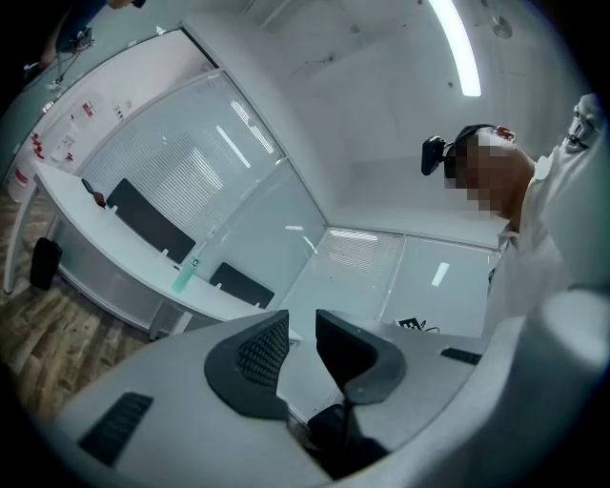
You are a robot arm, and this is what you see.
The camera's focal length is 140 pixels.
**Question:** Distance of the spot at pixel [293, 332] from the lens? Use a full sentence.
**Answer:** The distance from the camera to the spot at pixel [293, 332] is 145.9 centimeters.

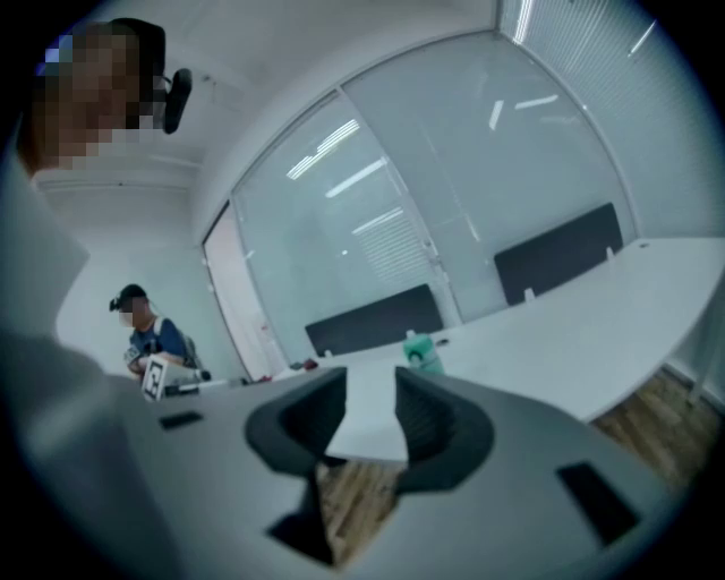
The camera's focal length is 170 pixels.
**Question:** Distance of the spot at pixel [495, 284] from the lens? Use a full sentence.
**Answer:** The distance from the camera to the spot at pixel [495, 284] is 66.4 centimeters.

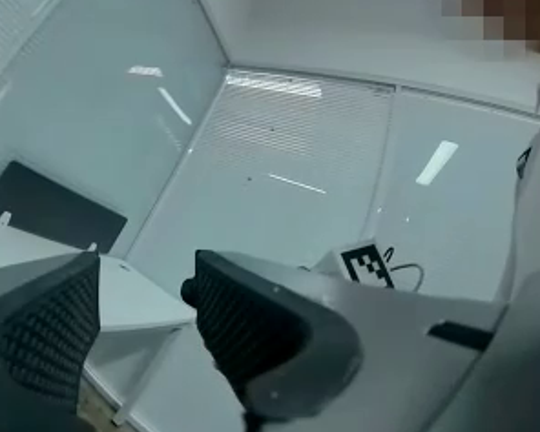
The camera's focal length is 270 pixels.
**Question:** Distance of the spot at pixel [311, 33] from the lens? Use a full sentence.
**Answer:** The distance from the camera to the spot at pixel [311, 33] is 185.7 centimeters.

